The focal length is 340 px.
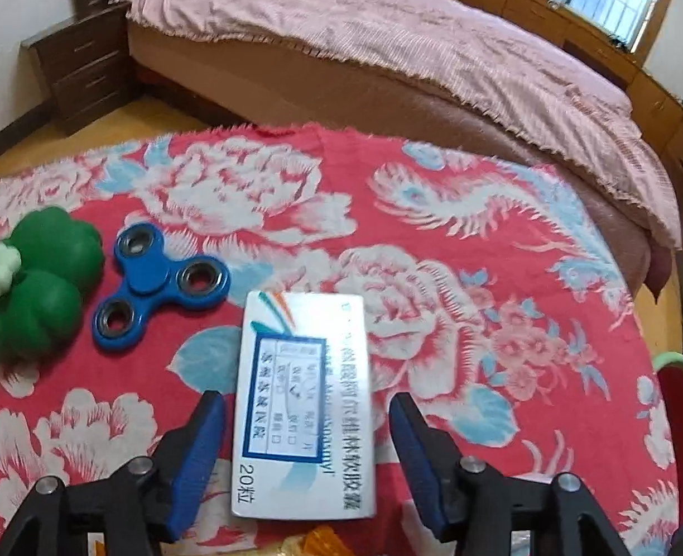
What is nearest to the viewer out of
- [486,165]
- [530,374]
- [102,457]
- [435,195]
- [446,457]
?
[446,457]

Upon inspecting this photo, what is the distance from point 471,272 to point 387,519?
137mm

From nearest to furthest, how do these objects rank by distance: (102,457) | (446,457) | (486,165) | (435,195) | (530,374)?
(446,457), (102,457), (530,374), (435,195), (486,165)

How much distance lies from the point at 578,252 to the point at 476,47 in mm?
845

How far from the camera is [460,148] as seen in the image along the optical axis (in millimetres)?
604

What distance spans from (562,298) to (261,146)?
227 mm

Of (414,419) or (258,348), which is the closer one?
(414,419)

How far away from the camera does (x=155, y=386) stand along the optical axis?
0.125 m

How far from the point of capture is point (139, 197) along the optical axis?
0.601 feet

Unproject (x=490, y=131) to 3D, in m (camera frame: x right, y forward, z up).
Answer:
(0.282, 0.559, 0.277)

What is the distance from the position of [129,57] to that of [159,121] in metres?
0.398

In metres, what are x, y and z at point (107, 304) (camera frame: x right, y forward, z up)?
(-0.110, 0.134, -0.010)

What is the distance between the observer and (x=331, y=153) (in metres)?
0.229

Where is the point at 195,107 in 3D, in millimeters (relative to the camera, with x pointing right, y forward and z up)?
(-512, 1055, 635)

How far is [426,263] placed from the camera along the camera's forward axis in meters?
0.186

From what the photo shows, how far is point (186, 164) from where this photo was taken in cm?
20.5

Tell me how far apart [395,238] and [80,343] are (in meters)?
0.176

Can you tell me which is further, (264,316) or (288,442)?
(264,316)

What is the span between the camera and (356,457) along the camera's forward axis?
10.6cm

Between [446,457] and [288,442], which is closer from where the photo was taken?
[446,457]

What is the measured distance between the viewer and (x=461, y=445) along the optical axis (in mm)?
132

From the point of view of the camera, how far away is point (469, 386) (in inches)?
5.84

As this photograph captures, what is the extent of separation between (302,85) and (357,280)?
732 millimetres
